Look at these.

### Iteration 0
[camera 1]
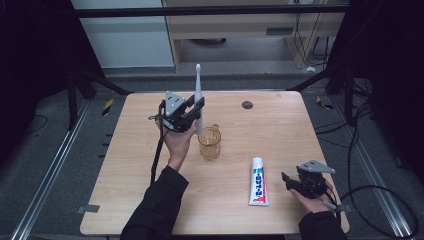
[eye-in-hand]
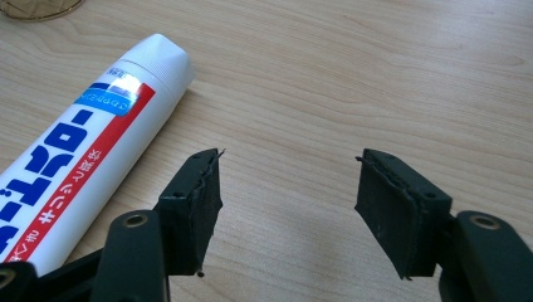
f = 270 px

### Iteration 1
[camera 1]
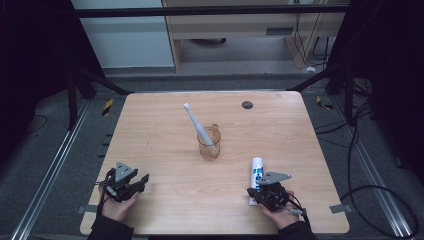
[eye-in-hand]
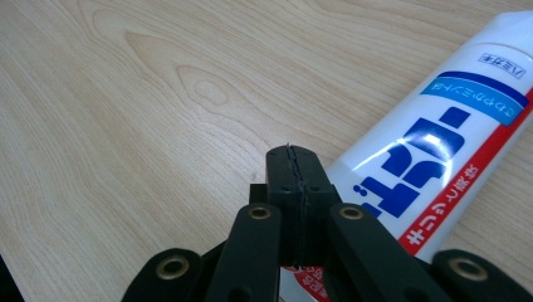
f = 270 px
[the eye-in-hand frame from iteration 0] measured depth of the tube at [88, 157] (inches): 4.8
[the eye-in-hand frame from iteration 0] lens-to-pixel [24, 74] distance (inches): 7.5
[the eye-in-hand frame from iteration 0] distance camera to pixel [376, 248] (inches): 5.2
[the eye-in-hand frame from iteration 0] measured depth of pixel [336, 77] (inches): 7.6
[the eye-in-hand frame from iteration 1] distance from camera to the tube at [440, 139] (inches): 3.9
